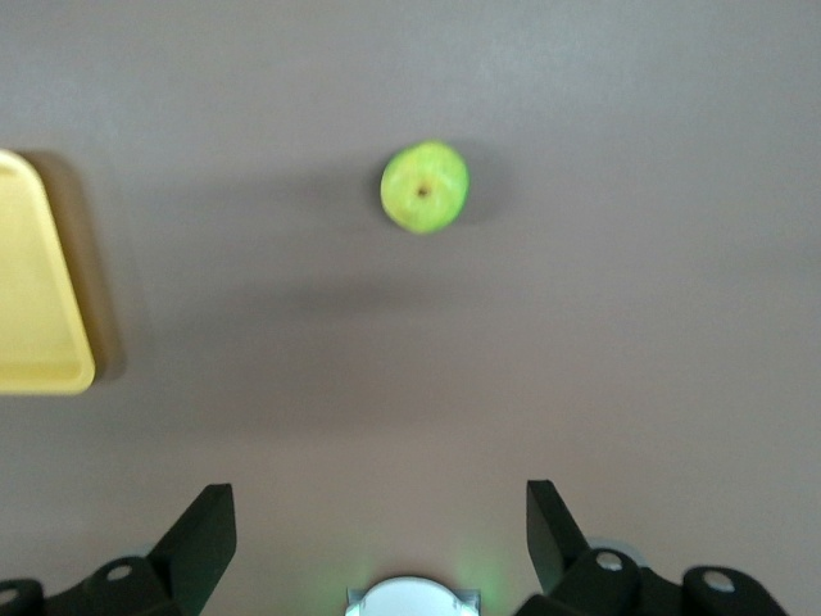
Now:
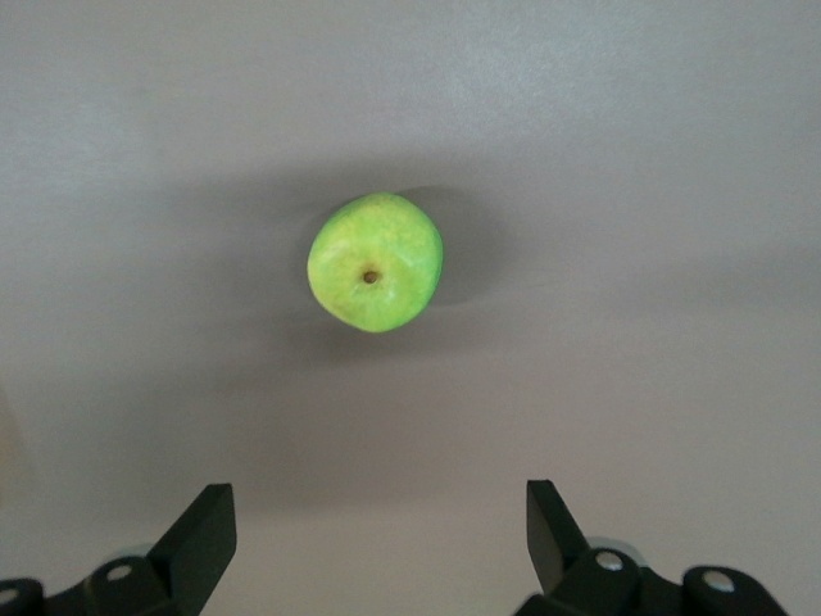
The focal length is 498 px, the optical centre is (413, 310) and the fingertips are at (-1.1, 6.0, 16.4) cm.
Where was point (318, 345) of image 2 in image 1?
[371, 254]
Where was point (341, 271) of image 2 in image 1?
[405, 188]
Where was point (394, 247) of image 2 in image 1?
[440, 172]
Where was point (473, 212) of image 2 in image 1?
[491, 157]
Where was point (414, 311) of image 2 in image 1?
[450, 218]
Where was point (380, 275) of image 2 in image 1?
[429, 191]
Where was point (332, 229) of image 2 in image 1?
[399, 160]
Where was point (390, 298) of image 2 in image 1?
[435, 206]
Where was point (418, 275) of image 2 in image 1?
[454, 193]
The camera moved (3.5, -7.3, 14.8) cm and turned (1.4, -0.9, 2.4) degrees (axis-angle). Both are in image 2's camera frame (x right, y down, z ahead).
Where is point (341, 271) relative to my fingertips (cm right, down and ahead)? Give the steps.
Same point in image 1: (405, 188)
Lens distortion: small
Corrected for the turn = (405, 188) rotated by (-1.4, 0.9, -2.4) degrees = (408, 201)
Shift in y = 201 − 271 = -70 px
Pixels from centre = 201 − 310 = -109 px
Depth = (focal length × move down − pixels from centre × move ahead) / shift = (498 × (-7.3) − (-109) × 14.8) / (-70) = (-3635.4 − (-1613.2)) / (-70) = -2022.2 / (-70) = 28.9 cm
Right of the camera = (x − centre x) × depth / focal length = (341 − 413) × 28.9 / 498 = -4.2 cm
Down from the camera = (y − centre y) × depth / focal length = (271 − 310) × 28.9 / 498 = -2.3 cm
From the fingertips = (right, down, depth) − fingertips = (-4.2, -2.3, 28.9) − (-1.1, 6.0, 16.4) = (-3.1, -8.3, 12.5) cm
Is that point where the fingertips would close? no
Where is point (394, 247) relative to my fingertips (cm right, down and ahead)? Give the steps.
Same point in image 1: (440, 172)
Lens distortion: small
Corrected for the turn = (440, 172) rotated by (-1.4, 0.9, -2.4) degrees = (442, 184)
Shift in y = 184 − 247 = -63 px
Pixels from centre = 184 − 310 = -126 px
Depth = (focal length × move down − pixels from centre × move ahead) / shift = (498 × (-7.3) − (-126) × 14.8) / (-63) = (-3635.4 − (-1864.8)) / (-63) = -1770.6 / (-63) = 28.1 cm
Right of the camera = (x − centre x) × depth / focal length = (394 − 413) × 28.1 / 498 = -1.1 cm
Down from the camera = (y − centre y) × depth / focal length = (247 − 310) × 28.1 / 498 = -3.6 cm
From the fingertips = (right, down, depth) − fingertips = (-1.1, -3.6, 28.1) − (-1.1, 6.0, 16.4) = (0.0, -9.6, 11.7) cm
Is that point where the fingertips would close? no
